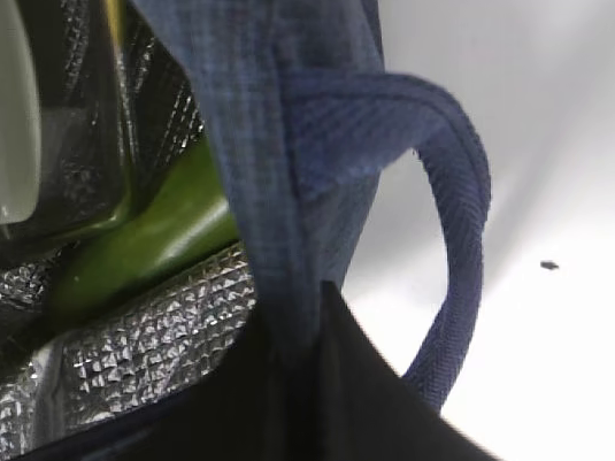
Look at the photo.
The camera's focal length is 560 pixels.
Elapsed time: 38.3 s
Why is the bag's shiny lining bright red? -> The shiny lining isn't red; it's silver.
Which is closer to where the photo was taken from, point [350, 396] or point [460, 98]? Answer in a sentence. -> Point [350, 396] sits closer.
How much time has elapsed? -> 38.3 seconds have elapsed.
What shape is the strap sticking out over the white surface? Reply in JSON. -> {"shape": "loop"}
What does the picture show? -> A close-up of an open fabric bag with a silvery lining, holding a shiny green item and a clear container, beside a white surface.
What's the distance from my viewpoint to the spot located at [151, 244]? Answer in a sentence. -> Its depth is about 20 cm.
